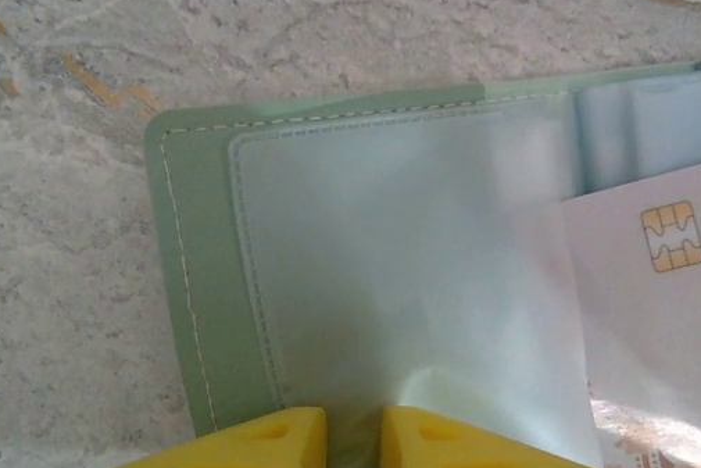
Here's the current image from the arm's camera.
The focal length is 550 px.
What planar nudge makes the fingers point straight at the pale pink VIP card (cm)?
Right: 5.6 centimetres, up: 2.9 centimetres
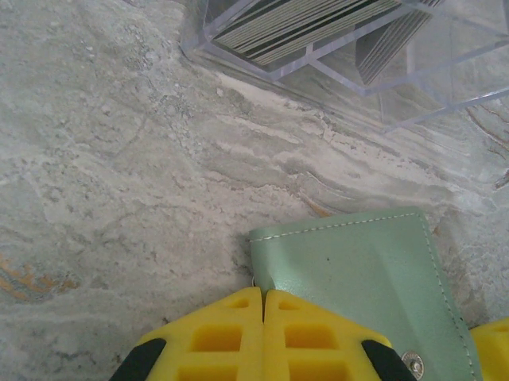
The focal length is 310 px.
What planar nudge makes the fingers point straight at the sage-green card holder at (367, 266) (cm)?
Right: 3.4 centimetres, up: 0.5 centimetres
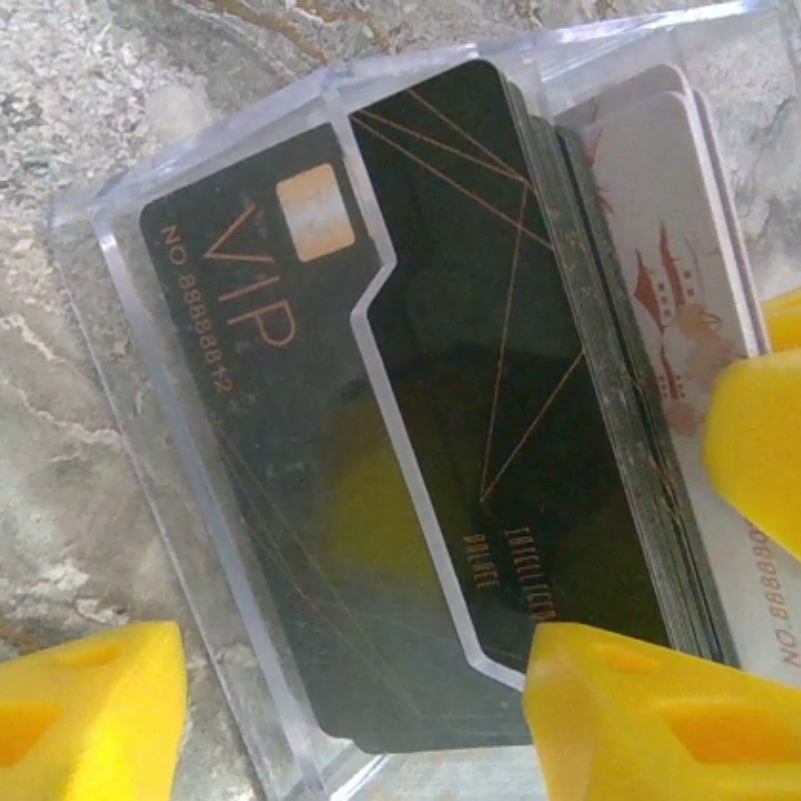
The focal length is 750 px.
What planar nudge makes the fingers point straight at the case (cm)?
Right: 0.7 centimetres, up: 3.7 centimetres
